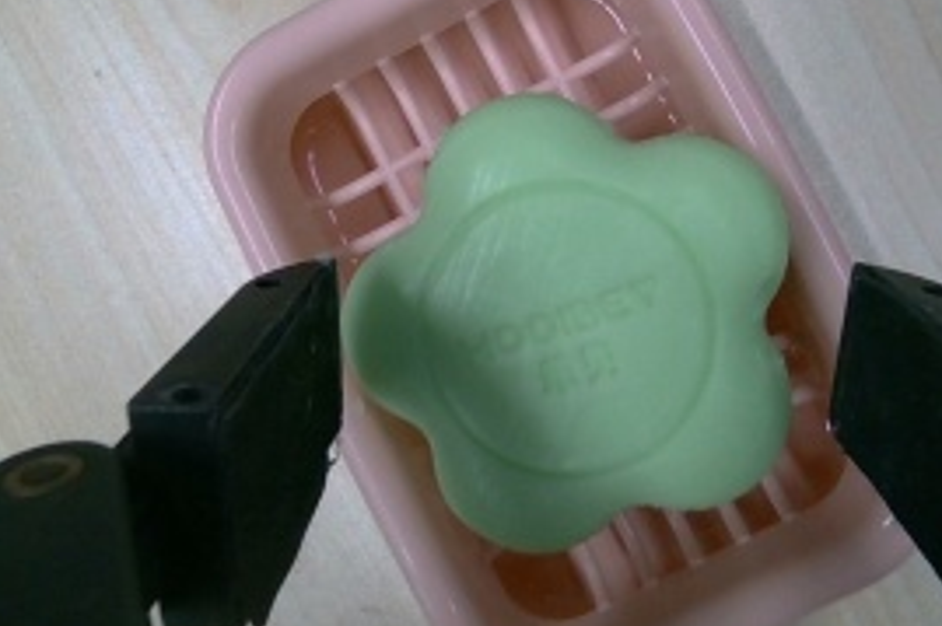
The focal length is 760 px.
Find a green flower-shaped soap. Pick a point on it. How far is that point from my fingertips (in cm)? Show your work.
Where the fingertips would meet: pixel (573, 295), depth ≈ 11.2 cm
Green flower-shaped soap: pixel (558, 340), depth ≈ 9.9 cm
Ahead = object depth - fingertip depth = 9.9 - 11.2 = -1.3 cm
Right of the fingertips ≈ -0.3 cm
Down from the fingertips ≈ 0.5 cm
Total distance = sqrt(ahead^2 + right^2 + down^2) = sqrt((-1.3)^2 + (-0.3)^2 + 0.5^2) = 1.4 cm
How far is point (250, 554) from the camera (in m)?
0.070
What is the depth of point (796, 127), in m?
0.147
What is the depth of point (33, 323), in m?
0.162
